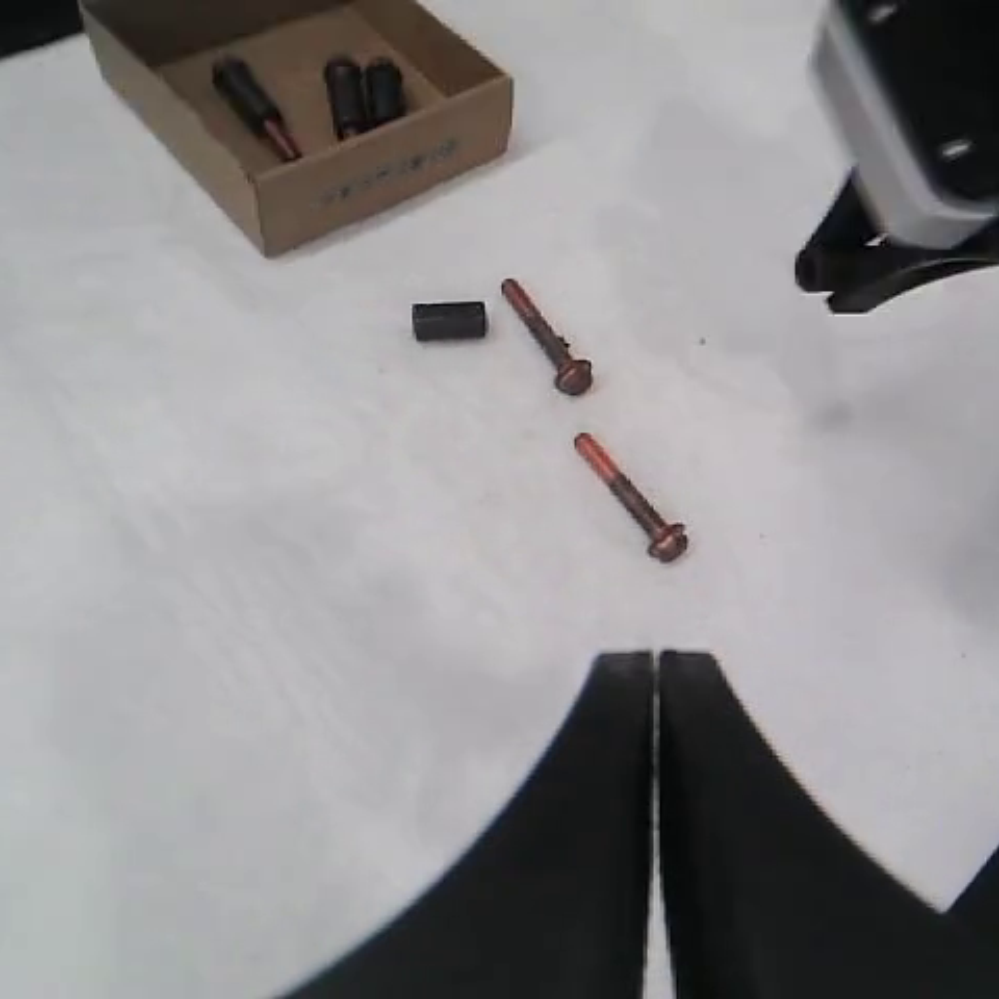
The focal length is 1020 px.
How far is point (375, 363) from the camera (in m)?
0.469
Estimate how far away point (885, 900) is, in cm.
7.0
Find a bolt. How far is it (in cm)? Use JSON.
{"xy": [669, 540], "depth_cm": 43.7}
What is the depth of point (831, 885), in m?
0.071
